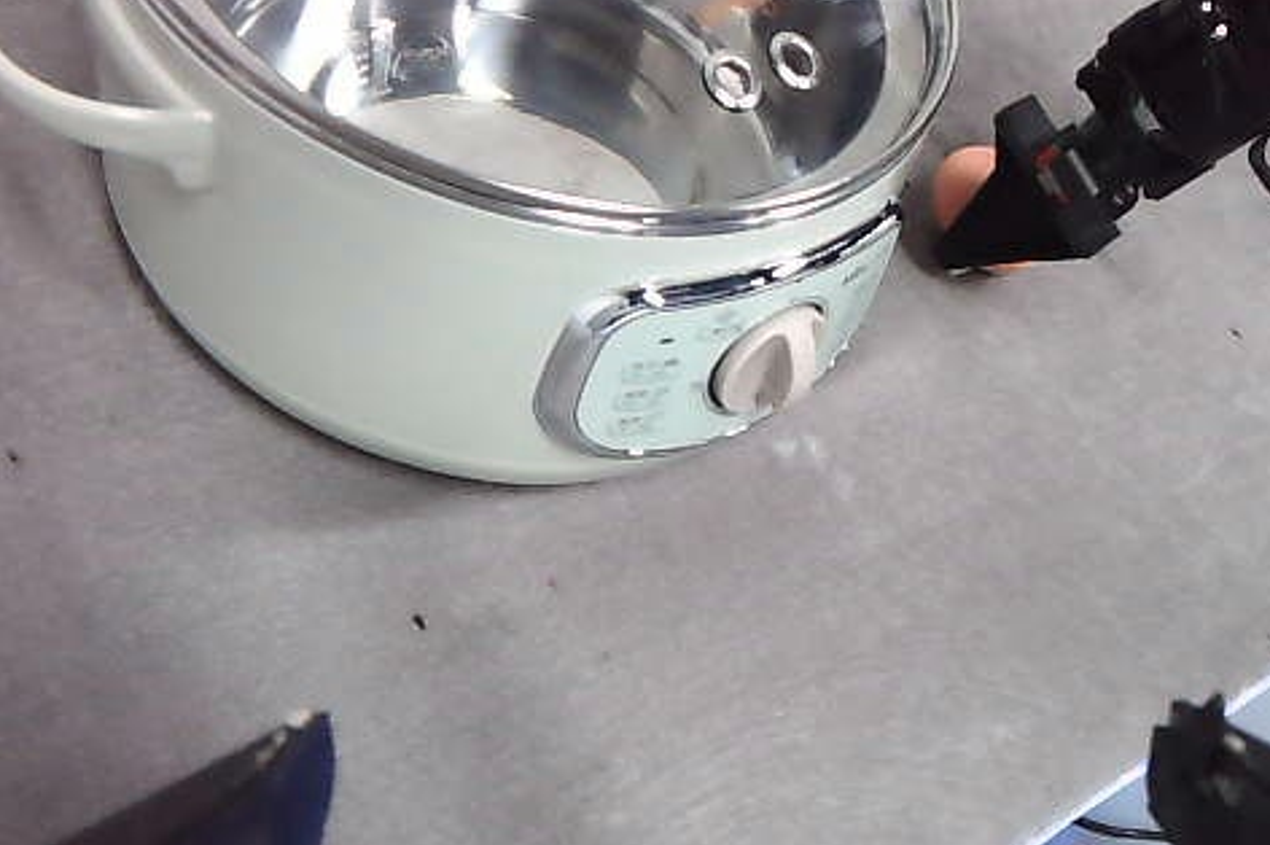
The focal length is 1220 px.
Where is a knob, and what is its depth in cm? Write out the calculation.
Position in the image: (768, 367)
Endpoints: (713, 394), (818, 341)
Size in pixels = √((818 - 713)² + (394 - 341)²) = 118 px
Real size ≈ 3.4 cm
Distance from the camera = focal length · real size / size in pixels = 1220 · 3.4 / 118 = 35.2 cm
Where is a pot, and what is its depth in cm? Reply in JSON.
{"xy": [601, 230], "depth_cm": 28.9}
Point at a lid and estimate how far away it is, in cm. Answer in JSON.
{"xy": [708, 49], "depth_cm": 43.9}
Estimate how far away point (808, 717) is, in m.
0.39
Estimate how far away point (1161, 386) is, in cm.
52.8
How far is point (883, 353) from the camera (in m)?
0.49
